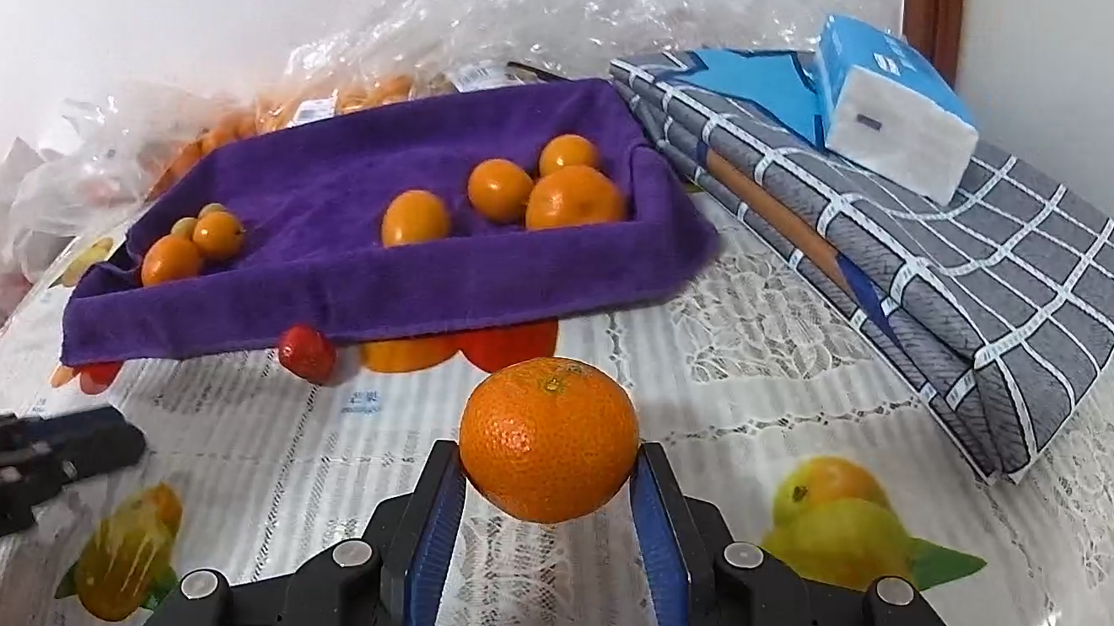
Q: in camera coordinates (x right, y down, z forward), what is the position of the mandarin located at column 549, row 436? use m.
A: (0.000, 0.023, 0.103)
